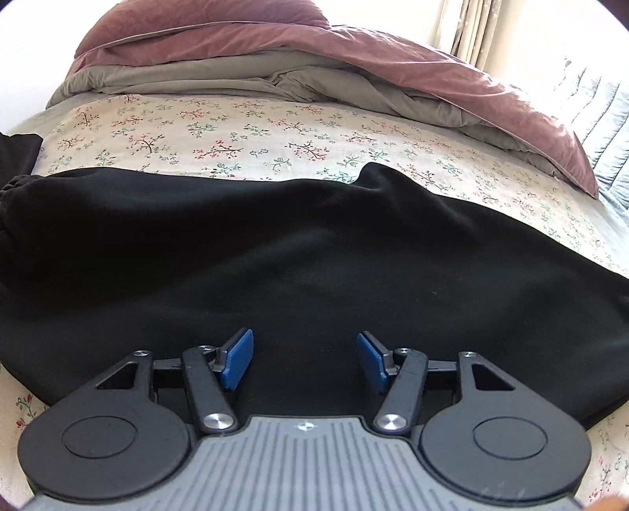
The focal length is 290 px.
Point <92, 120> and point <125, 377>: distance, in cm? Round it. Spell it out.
Fifty-two centimetres.
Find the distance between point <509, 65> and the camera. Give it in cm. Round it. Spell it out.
One hundred forty-two centimetres.
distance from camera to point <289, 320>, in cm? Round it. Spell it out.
Sixteen centimetres.
